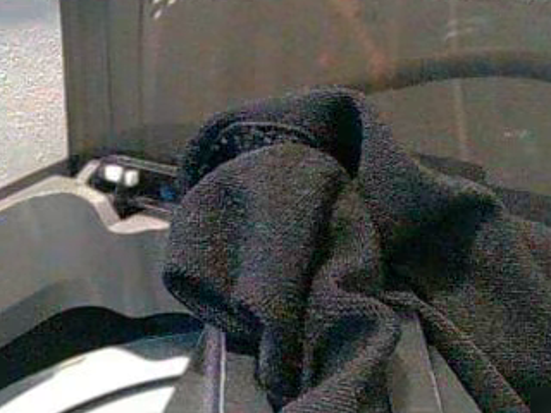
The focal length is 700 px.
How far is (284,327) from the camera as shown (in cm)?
7.9

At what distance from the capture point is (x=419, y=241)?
10.5 cm

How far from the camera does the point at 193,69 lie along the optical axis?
15.43 inches

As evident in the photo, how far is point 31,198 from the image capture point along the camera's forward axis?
451mm

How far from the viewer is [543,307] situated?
0.11 meters

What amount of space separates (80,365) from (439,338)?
1.343ft

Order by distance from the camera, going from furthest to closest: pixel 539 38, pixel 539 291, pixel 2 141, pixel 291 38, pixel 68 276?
pixel 2 141 → pixel 68 276 → pixel 291 38 → pixel 539 38 → pixel 539 291

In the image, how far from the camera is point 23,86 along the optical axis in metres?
0.62

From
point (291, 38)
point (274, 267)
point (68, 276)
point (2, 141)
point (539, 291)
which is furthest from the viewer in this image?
point (2, 141)

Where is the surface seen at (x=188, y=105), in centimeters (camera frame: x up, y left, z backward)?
(5.8, 5.0, -39.9)

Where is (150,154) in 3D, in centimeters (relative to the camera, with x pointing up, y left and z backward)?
(3.2, 7.7, -42.5)

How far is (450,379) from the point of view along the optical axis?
0.09m

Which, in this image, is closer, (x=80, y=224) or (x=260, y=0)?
(x=260, y=0)

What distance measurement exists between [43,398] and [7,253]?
0.10 m

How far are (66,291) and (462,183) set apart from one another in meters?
0.39

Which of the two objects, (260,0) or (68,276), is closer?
(260,0)

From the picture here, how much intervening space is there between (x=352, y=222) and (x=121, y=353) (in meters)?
0.40

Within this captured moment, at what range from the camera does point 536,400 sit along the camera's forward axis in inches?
4.30

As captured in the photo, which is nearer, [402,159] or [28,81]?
[402,159]

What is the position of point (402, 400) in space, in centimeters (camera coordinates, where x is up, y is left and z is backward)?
(-2.2, -1.4, -8.0)

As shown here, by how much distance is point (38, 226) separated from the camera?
0.46 meters

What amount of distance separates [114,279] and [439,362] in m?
0.39
